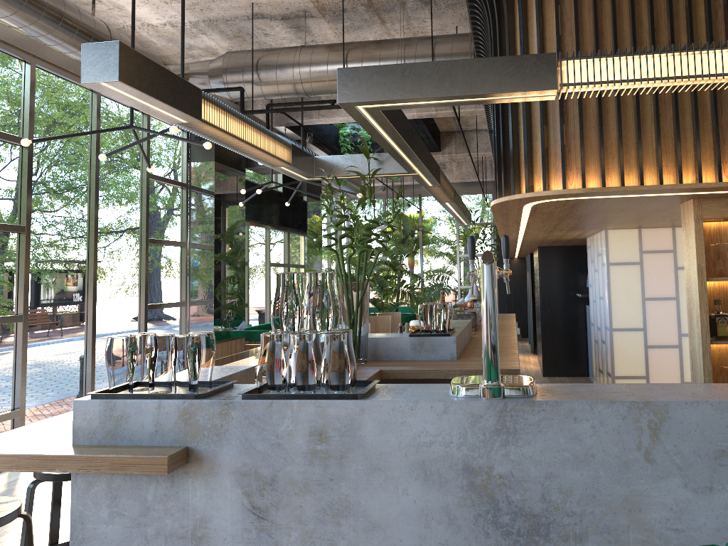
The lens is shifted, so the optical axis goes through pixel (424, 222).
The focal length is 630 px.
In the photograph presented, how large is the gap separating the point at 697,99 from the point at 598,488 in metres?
2.38

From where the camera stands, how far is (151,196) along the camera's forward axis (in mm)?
7996

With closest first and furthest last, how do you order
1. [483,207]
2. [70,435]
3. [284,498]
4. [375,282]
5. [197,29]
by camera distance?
[284,498] < [70,435] < [197,29] < [375,282] < [483,207]

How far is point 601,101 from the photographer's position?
11.7 ft

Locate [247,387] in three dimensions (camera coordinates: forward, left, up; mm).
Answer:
(2343, 654, -611)

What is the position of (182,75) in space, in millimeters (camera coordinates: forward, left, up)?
(5089, 1952, 1184)

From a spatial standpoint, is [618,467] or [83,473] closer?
[618,467]

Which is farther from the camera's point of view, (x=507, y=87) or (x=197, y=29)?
(x=197, y=29)

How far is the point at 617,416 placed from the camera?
1.92 m

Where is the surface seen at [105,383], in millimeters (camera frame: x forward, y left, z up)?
(6978, 3520, -1780)

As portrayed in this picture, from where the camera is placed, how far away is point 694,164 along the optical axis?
3.45 meters

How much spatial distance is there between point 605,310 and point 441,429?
16.0 ft

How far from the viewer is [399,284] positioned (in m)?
13.1

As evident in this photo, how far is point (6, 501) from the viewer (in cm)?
264

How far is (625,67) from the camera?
2467 mm

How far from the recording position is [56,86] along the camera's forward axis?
6380 millimetres

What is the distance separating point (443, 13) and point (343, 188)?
6.97 metres

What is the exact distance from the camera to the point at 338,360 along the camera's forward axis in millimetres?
2094

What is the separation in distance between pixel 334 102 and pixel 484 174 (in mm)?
8732

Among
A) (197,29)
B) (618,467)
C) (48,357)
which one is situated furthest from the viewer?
(197,29)

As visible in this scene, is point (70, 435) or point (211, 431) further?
point (70, 435)

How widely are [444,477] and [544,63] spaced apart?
1.57 metres

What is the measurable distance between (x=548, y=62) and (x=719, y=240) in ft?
7.31
